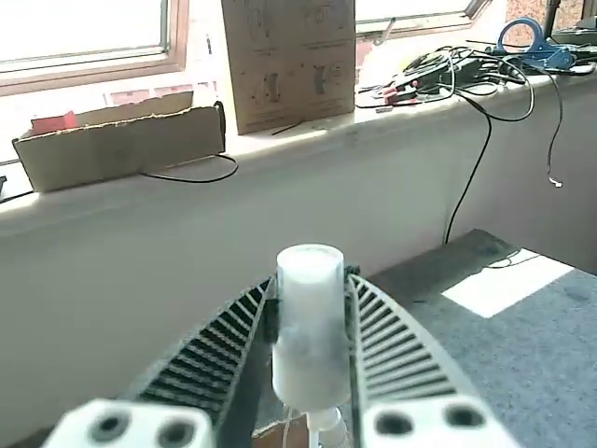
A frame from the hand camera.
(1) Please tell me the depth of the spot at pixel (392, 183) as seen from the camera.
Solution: It's 65.8 cm away.
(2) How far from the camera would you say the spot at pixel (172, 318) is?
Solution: The camera is 52.0 cm from the spot at pixel (172, 318).
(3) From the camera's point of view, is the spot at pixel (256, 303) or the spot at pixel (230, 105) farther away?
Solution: That's the spot at pixel (230, 105).
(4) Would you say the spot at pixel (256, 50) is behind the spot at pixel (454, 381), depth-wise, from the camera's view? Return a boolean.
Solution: True
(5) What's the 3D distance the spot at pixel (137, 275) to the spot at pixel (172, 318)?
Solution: That's roughly 7.6 cm.
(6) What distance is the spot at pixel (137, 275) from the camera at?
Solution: It's roughly 48.0 cm from the lens.
